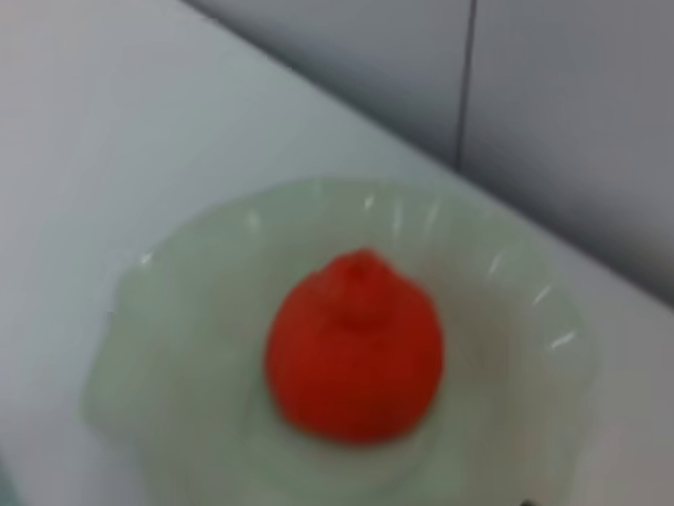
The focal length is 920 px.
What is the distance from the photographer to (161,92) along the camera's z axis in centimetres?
63.3

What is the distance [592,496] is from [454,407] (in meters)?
0.072

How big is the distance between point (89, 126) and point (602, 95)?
1.061 feet

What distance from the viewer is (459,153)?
0.581 meters

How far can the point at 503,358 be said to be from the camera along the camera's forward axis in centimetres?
45.3

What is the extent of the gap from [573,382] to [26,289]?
0.955ft

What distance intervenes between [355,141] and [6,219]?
216 mm

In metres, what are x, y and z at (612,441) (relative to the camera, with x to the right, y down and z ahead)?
(0.125, 0.086, 0.423)

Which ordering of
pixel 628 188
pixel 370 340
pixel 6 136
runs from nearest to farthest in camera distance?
1. pixel 370 340
2. pixel 628 188
3. pixel 6 136

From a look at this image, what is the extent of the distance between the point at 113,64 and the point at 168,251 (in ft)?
0.843

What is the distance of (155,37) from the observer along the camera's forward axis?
26.85 inches

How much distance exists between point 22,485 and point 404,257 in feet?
0.704

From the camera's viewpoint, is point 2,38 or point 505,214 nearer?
point 505,214

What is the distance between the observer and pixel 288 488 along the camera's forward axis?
406mm

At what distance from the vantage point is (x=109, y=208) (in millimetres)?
548

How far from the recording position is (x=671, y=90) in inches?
17.66

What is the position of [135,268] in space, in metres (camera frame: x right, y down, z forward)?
(-0.096, 0.007, 0.440)

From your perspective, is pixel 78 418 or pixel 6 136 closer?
pixel 78 418

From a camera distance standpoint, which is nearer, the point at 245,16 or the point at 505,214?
the point at 505,214

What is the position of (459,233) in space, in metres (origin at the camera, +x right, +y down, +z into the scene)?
(0.064, -0.010, 0.487)

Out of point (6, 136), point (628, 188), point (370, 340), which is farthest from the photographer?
point (6, 136)

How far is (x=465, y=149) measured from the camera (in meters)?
0.576

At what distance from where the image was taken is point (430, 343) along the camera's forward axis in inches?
16.37
